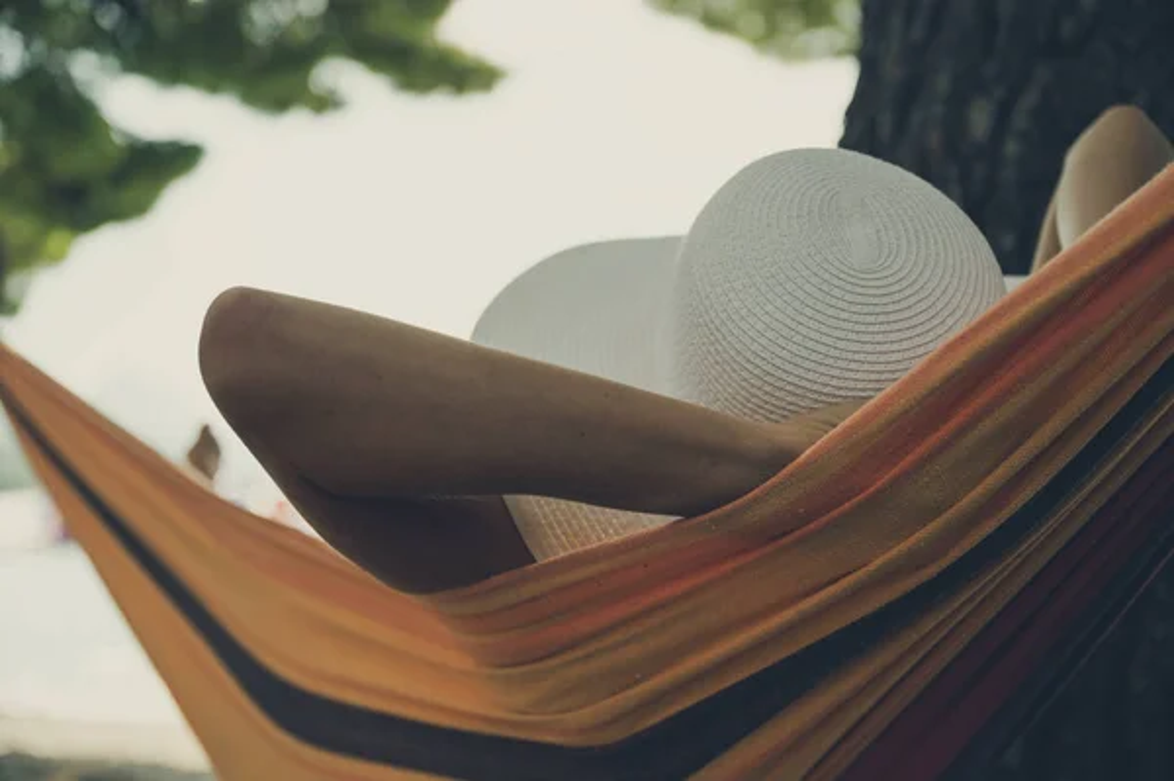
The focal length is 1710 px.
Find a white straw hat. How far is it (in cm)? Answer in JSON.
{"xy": [752, 306], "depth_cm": 88.5}
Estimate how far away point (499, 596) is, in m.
0.845
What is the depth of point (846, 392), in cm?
88.2
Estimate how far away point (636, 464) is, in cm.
77.3
